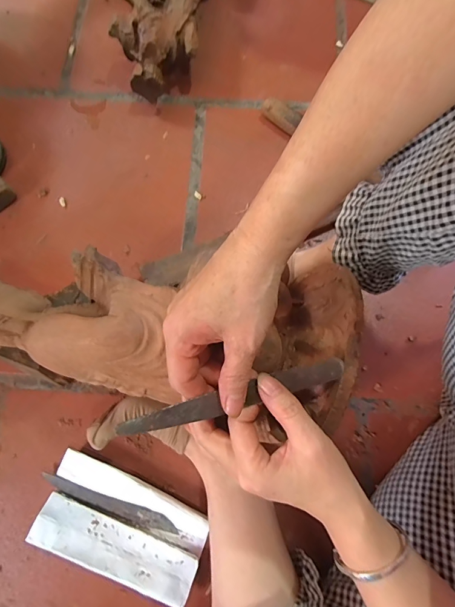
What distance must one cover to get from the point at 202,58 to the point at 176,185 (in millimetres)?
260

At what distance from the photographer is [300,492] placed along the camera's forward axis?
0.787 ft

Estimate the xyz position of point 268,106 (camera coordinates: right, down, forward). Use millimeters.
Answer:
(71, -336, 592)

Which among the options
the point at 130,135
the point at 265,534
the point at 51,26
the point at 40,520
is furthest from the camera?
the point at 51,26

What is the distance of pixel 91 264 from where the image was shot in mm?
312

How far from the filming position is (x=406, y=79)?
0.173m

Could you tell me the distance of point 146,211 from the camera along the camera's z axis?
57.0 centimetres

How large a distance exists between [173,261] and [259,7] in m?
0.559

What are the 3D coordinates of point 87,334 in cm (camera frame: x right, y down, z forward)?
(-11.8, 2.6, 29.2)

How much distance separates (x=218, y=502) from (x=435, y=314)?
40.9cm

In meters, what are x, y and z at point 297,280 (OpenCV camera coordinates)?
(0.079, -0.026, 0.389)

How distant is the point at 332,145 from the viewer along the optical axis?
19.1 centimetres

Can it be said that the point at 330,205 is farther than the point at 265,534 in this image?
No

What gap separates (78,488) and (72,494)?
0.037 ft

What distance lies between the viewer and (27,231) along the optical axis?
21.77 inches

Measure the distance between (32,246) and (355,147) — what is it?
1.692ft

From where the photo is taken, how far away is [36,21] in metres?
0.680

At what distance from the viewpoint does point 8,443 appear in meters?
0.477

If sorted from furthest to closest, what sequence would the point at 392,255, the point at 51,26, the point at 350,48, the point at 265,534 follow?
the point at 51,26, the point at 265,534, the point at 392,255, the point at 350,48

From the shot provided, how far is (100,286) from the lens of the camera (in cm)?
32.2

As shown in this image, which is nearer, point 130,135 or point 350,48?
point 350,48

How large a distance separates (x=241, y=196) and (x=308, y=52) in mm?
330

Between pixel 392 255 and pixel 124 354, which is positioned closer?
pixel 124 354
